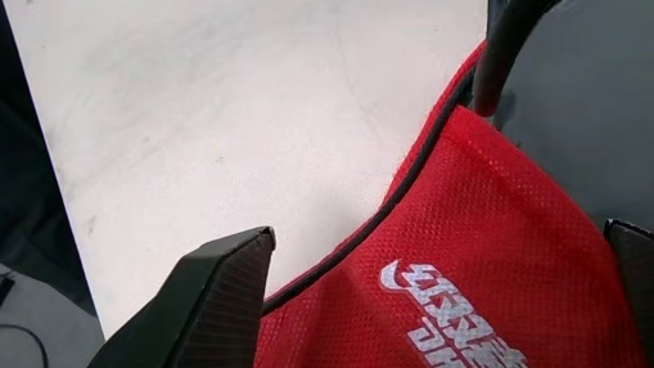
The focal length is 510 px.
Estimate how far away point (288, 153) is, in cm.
16.8
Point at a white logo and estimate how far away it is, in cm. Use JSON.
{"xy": [470, 359], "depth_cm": 9.7}
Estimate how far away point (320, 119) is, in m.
0.173
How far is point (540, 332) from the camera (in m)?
0.097
